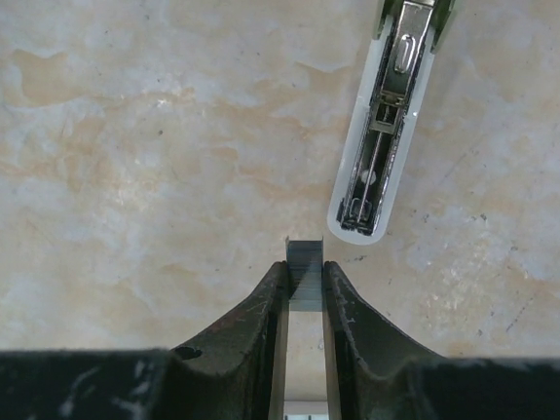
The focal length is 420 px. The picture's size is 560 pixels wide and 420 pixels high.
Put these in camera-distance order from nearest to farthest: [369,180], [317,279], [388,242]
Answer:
[317,279]
[369,180]
[388,242]

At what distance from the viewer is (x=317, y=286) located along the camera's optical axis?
143 mm

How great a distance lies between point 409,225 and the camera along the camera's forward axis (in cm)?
20.8

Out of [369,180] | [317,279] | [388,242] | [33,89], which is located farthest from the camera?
[33,89]

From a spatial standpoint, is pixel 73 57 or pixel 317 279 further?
pixel 73 57

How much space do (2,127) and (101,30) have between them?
0.257 feet

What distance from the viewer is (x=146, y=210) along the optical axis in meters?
0.234

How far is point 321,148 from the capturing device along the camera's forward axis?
0.211 meters

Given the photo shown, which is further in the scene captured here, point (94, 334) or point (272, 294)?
point (94, 334)

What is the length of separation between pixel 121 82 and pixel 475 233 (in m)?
0.197

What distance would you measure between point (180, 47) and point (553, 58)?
180 mm

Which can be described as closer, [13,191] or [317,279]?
[317,279]

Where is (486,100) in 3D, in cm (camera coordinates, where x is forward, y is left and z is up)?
(19.2, -9.9, 5.2)

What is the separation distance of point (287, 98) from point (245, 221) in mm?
66

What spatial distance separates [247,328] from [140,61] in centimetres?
17.9

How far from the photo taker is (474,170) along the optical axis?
0.649 feet

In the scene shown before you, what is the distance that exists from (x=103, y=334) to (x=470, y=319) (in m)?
0.204

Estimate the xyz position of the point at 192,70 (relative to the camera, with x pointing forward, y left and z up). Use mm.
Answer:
(217, 44, 70)

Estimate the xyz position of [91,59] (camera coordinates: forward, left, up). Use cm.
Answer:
(22.7, 9.7, 7.8)

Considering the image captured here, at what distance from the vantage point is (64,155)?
0.238 meters

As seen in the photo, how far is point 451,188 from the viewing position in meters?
0.201

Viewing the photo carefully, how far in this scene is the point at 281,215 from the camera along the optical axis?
0.721ft

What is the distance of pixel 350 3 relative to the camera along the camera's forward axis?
198 mm
